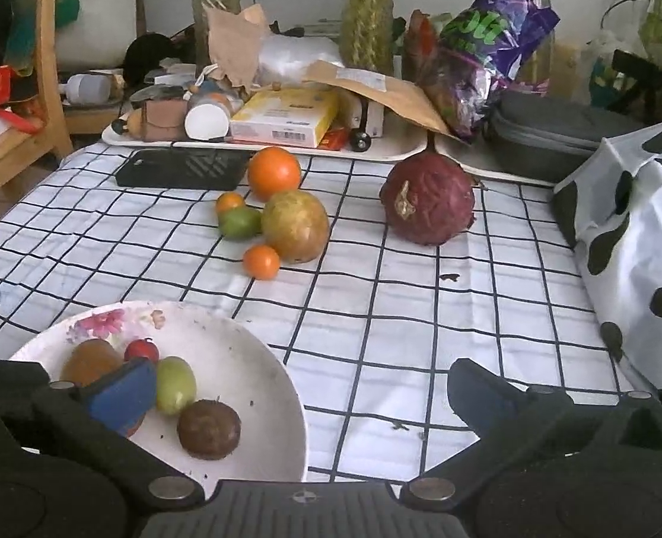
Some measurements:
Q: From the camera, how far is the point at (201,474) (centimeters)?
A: 21.3 cm
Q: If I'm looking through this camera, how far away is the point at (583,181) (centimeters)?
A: 38.2 cm
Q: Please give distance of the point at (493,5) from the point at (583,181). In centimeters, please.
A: 22.6 cm
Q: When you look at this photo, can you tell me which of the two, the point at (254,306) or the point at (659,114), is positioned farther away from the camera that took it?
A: the point at (659,114)
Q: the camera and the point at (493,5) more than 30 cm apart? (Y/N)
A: Y
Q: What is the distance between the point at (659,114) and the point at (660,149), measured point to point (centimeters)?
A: 19.0 cm
